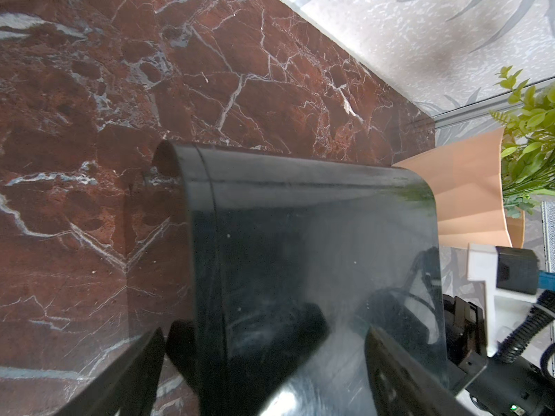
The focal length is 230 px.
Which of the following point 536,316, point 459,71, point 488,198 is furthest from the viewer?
point 459,71

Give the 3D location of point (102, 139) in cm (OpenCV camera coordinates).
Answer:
(-15.8, -5.8, 19.9)

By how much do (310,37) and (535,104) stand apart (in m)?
0.35

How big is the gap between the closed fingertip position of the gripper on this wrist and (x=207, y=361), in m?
0.03

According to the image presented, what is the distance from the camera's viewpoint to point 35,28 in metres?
0.17

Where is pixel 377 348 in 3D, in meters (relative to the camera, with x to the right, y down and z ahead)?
(0.036, 0.048, 0.087)

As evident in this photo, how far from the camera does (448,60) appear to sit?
0.54m

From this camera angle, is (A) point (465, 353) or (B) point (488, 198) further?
(B) point (488, 198)

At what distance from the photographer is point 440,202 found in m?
0.41

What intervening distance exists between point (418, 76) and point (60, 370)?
0.78 meters

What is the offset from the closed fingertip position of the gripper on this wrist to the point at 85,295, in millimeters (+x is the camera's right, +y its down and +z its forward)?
(-156, 19, 92)

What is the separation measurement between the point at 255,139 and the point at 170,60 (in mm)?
124

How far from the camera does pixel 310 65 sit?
383 millimetres

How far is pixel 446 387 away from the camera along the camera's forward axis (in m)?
0.17

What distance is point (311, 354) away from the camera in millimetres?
96

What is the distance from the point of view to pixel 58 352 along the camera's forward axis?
6.86 inches

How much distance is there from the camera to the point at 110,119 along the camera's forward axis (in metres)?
0.20

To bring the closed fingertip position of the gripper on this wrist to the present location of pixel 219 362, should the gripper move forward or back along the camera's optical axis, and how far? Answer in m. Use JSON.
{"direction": "back", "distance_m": 0.022}

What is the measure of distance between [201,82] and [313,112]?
7.45 inches

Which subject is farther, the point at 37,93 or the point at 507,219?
the point at 507,219

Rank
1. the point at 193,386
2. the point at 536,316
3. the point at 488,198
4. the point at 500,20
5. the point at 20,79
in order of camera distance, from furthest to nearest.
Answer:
the point at 500,20, the point at 488,198, the point at 536,316, the point at 20,79, the point at 193,386

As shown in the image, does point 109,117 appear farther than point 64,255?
Yes

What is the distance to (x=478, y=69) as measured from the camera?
570 millimetres

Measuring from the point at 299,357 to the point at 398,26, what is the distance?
0.56m

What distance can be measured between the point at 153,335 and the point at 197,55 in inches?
10.83

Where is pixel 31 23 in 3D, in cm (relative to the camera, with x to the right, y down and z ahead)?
(-19.6, -13.8, 17.2)

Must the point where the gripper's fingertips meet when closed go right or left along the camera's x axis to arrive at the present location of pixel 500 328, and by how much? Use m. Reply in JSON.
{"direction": "right", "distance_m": 0.215}
